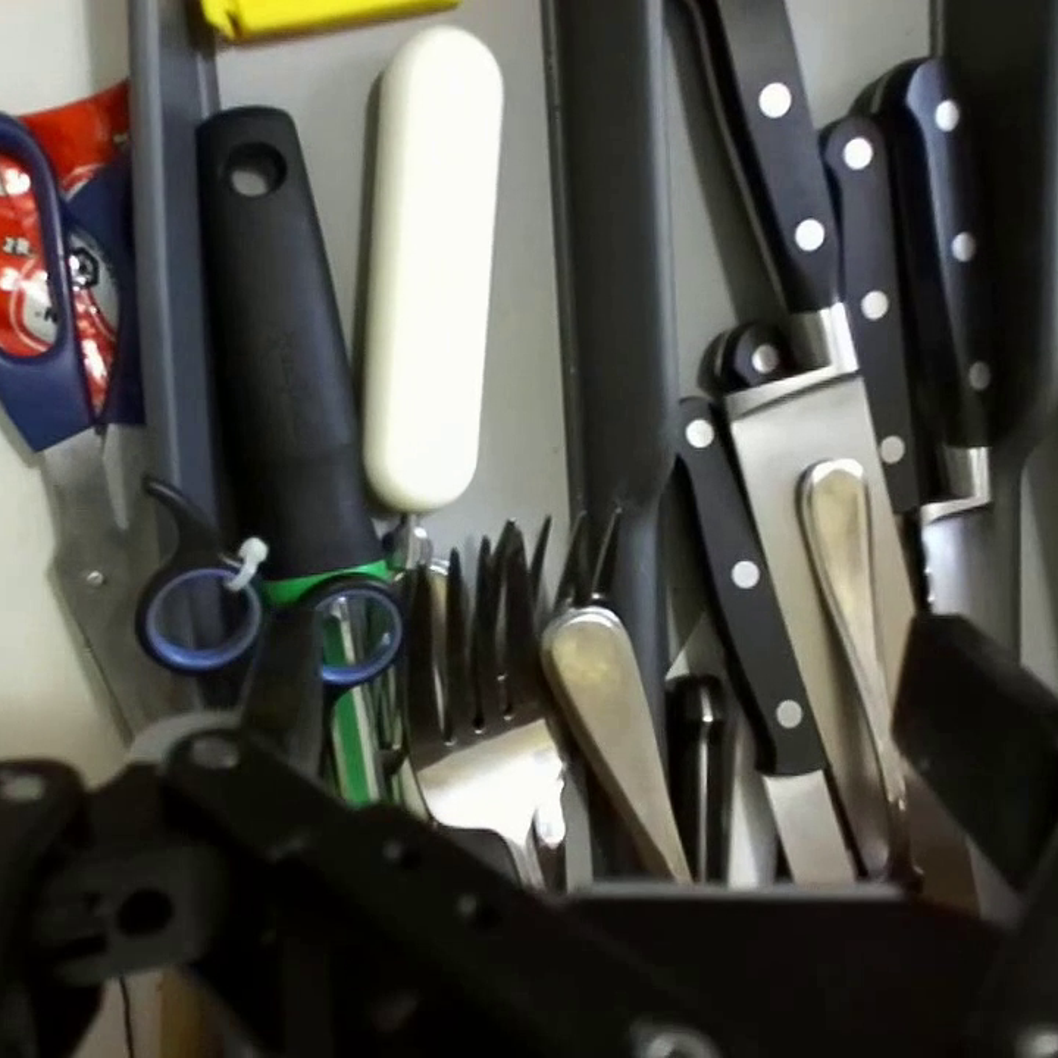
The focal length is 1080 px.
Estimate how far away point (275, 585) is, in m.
0.25
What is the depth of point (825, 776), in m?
0.29
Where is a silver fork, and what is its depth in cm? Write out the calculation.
Location: (482, 747)
Edge pixels: (408, 728), (544, 703)
Span in pixels = √((544 − 408)² + (728 − 703)²) = 138 px
Actual span ≈ 3.8 cm
Depth = focal length × actual span / span in pixels = 1080 × 3.8 / 138 = 29.7 cm
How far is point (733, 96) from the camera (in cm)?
26.2
